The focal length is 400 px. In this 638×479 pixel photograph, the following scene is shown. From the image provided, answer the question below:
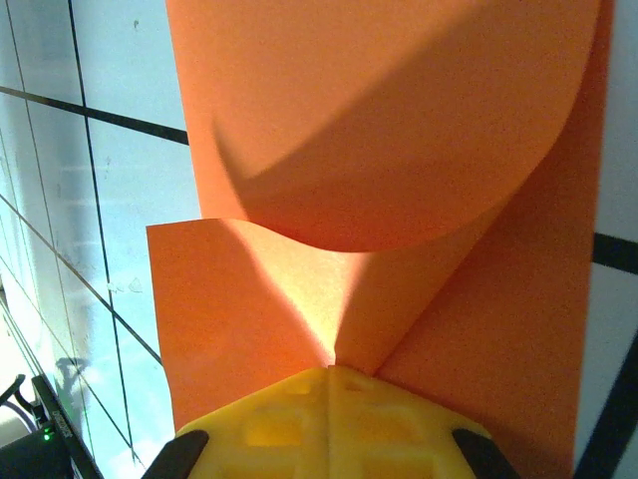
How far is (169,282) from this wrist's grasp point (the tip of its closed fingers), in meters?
0.054

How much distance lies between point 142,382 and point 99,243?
0.242ft

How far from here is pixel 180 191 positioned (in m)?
0.126

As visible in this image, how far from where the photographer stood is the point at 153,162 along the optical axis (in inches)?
5.32

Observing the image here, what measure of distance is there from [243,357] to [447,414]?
0.059 m

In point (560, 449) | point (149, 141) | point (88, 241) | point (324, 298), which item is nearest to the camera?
point (560, 449)

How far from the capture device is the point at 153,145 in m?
0.132

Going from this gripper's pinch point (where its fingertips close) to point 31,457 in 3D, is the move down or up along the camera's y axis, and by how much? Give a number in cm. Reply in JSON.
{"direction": "down", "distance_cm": 16.7}

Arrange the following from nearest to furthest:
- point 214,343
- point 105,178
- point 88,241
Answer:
point 214,343
point 105,178
point 88,241

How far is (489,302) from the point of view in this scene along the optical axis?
6.3 cm

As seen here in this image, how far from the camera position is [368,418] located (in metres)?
0.069

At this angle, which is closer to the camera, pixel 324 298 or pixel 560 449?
pixel 560 449

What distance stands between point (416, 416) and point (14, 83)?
0.298m

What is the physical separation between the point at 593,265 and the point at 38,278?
39.9cm

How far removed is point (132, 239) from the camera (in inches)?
6.46

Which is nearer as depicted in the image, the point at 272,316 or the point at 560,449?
the point at 560,449

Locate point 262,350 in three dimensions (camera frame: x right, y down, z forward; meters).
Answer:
(-0.015, 0.028, 0.103)

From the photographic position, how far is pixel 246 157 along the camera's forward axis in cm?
9.3

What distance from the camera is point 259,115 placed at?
0.088m

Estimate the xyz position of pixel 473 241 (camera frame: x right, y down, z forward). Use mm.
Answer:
(24, 0, 62)

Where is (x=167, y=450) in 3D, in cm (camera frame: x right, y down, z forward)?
(-2.3, 3.1, 5.9)

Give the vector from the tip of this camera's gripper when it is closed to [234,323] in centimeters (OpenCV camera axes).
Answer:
(-2.5, -1.3, 1.3)

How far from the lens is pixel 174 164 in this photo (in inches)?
4.92

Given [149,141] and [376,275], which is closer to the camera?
[376,275]

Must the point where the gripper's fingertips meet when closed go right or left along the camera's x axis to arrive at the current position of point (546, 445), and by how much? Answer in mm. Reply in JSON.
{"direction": "right", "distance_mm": 34}

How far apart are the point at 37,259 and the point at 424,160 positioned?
355mm

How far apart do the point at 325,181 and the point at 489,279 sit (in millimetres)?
36
